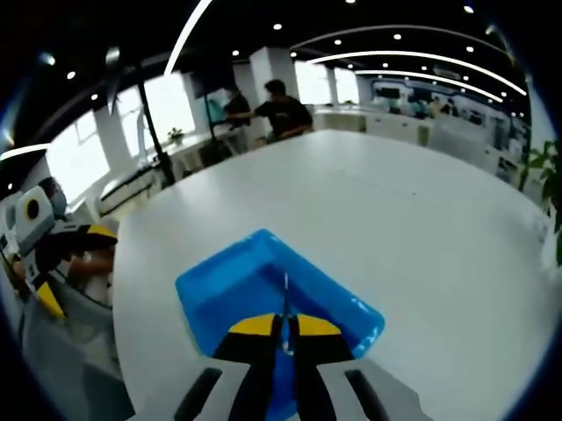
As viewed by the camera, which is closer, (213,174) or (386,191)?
(386,191)

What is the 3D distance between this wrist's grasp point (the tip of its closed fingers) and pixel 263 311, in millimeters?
74

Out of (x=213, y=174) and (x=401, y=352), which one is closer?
(x=401, y=352)

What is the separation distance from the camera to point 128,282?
23.8cm

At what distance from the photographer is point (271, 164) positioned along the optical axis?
1.929 feet

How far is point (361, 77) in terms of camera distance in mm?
4425

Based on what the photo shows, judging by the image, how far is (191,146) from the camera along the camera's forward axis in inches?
69.58

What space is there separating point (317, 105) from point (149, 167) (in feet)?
16.796

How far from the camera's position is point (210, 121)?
1.490 meters

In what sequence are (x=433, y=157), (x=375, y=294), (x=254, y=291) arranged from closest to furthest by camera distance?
1. (x=375, y=294)
2. (x=254, y=291)
3. (x=433, y=157)

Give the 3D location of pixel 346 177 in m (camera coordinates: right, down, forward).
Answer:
(0.155, -0.115, 0.434)

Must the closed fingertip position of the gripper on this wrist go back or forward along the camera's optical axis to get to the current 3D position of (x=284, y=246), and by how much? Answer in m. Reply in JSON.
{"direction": "forward", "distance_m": 0.065}

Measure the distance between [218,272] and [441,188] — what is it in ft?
1.702

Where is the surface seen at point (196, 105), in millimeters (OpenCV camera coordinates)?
(-1849, -2499, 3025)

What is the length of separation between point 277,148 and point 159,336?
2.499 feet

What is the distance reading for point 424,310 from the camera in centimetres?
14.8

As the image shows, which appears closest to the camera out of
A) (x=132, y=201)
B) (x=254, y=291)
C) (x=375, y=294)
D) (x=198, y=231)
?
(x=375, y=294)

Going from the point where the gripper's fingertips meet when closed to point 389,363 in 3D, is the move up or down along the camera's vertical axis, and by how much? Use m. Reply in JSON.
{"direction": "down", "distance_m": 0.070}

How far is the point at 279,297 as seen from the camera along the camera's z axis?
0.198 metres

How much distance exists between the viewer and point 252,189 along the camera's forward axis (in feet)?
1.482

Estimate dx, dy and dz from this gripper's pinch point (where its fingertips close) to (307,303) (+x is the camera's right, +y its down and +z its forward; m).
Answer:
(0.021, 0.023, 0.059)

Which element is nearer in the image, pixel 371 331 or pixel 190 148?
pixel 371 331

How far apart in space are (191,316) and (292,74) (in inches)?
171.65

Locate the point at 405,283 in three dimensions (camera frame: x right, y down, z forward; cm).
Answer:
(14.8, 7.3, 18.4)

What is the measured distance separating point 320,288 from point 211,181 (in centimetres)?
51.0

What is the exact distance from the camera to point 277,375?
0.415 feet

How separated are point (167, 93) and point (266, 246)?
4.196m
